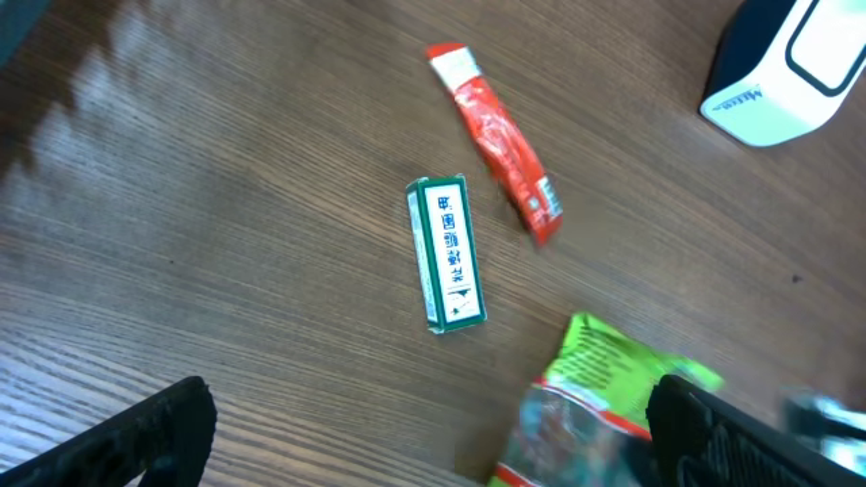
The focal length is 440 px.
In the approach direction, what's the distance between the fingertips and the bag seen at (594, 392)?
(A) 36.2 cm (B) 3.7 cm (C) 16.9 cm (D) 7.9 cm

(C) 16.9 cm

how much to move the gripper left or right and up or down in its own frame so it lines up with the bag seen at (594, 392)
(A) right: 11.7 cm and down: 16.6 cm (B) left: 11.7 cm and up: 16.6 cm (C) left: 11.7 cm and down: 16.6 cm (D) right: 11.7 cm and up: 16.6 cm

(A) right: 11.7 cm and down: 16.6 cm

